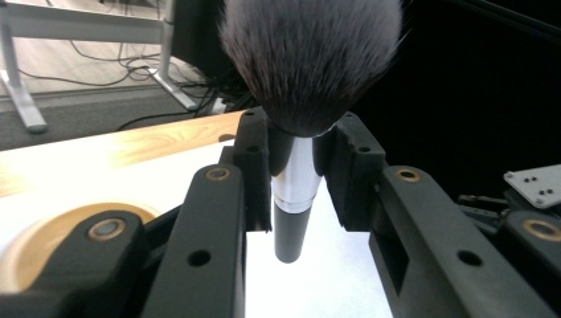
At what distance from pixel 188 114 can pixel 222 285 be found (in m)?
1.832

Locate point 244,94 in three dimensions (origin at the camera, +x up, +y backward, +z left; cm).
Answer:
(43.2, -192.5, 24.5)

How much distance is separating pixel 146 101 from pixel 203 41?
54.1 cm

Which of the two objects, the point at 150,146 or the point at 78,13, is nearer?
the point at 150,146

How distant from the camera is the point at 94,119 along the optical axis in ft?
4.677

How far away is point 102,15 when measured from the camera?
1552 millimetres

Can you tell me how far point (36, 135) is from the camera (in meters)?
1.209

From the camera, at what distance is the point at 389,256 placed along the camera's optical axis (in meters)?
0.079

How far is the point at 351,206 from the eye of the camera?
9.3 centimetres

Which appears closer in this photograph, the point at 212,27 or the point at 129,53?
the point at 212,27

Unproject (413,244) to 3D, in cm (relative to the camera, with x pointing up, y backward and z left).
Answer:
(-1.8, -6.2, -2.9)

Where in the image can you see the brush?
[295, 151]

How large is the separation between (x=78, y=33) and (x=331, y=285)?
183.0 cm

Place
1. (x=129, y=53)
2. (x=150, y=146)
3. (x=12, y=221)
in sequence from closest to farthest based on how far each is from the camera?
(x=12, y=221)
(x=150, y=146)
(x=129, y=53)

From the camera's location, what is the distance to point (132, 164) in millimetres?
396

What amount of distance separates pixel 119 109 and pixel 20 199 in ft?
4.811

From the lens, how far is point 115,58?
198.7 centimetres

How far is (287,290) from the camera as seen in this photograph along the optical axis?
0.994ft
